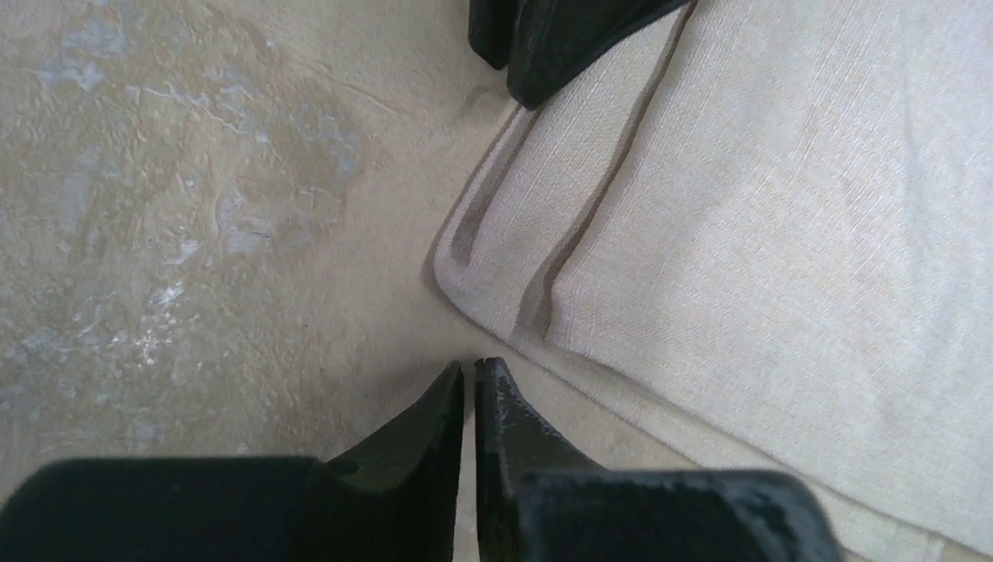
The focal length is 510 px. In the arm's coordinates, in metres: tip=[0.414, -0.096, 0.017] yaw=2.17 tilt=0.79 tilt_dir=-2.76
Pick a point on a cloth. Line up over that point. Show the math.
Cloth: pixel (714, 240)
Where the gripper would land: (476, 369)
Error right in the picture: about 0.083 m
Error up in the picture: about 0.039 m
Picture right, in the arm's axes = (cos(yaw), sin(yaw)) = (cos(2.17), sin(2.17)) = (-0.564, 0.826)
Picture up, in the arm's axes = (-sin(yaw), cos(yaw)) = (-0.826, -0.564)
Move = error right * picture right + error up * picture up = 0.083 * (-0.564, 0.826) + 0.039 * (-0.826, -0.564) = (-0.079, 0.047) m
Goal = tip + move = (0.414, -0.096) + (-0.079, 0.047) = (0.335, -0.049) m
Length of the move = sqrt((-0.079)^2 + 0.047^2) = 0.092 m
Lined up already (within 0.02 m)? 0.092 >= 0.02, so no
